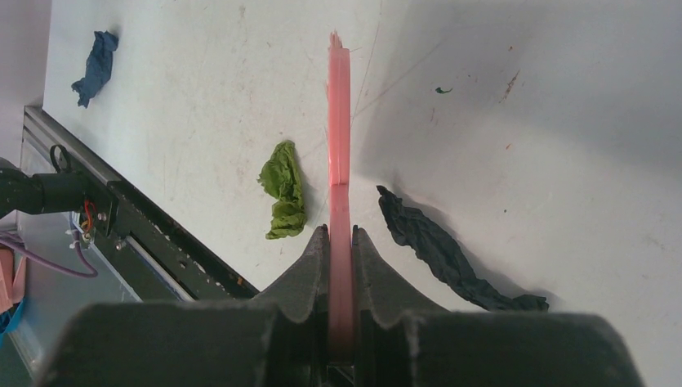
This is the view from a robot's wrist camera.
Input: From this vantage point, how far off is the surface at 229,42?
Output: 38.4 centimeters or so.
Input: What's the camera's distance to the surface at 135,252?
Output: Its depth is about 51.5 centimeters.
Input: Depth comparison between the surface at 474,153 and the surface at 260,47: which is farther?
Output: The surface at 260,47 is further away.
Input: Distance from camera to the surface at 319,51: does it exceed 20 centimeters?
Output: Yes
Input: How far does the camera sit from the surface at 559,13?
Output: The camera is 21.8 centimeters from the surface at 559,13.
